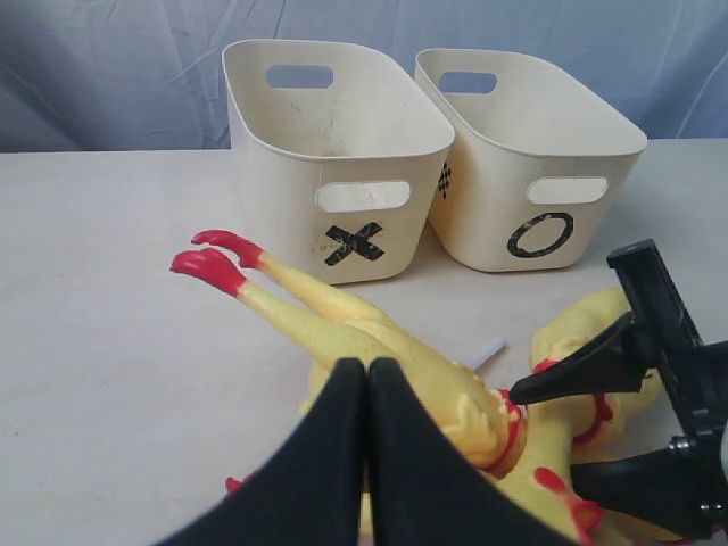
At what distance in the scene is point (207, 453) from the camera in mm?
379

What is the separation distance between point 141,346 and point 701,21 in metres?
0.994

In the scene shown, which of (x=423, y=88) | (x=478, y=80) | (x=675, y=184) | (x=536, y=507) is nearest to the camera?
(x=536, y=507)

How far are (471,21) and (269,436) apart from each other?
2.156 ft

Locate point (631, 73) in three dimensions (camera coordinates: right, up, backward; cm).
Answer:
(46.3, 29.9, -97.3)

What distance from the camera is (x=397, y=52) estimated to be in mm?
811

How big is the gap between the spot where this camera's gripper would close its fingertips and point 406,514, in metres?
0.056

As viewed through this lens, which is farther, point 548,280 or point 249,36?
point 249,36

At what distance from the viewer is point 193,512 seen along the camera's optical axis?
348mm

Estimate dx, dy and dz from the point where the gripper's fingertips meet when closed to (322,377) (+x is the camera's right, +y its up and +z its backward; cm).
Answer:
(-2.5, -4.4, -20.6)

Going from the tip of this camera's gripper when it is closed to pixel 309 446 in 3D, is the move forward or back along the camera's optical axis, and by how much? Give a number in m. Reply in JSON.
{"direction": "back", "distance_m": 0.039}

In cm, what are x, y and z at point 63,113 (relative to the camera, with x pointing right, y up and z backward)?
(-44.2, 19.7, -83.4)

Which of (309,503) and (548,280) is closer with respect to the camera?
(309,503)

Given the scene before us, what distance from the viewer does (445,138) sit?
0.482 m

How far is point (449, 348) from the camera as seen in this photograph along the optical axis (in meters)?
0.482

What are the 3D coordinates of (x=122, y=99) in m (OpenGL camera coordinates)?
(-0.335, 0.205, -0.786)

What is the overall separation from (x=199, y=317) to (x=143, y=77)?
1.451 feet

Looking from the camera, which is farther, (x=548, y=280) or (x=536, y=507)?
(x=548, y=280)

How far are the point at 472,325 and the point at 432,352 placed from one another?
178 mm

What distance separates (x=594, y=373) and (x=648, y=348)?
31 millimetres

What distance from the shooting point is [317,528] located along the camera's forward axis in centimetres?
6.1

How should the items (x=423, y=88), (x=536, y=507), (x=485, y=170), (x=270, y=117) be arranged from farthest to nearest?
(x=270, y=117) → (x=423, y=88) → (x=485, y=170) → (x=536, y=507)

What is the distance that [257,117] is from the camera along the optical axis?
2.026ft

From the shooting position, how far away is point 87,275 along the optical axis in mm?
490

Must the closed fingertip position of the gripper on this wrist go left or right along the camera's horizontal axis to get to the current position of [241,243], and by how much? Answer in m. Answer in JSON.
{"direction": "left", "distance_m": 0.078}

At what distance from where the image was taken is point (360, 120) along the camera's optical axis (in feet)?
2.122

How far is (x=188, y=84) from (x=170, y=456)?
0.554 m
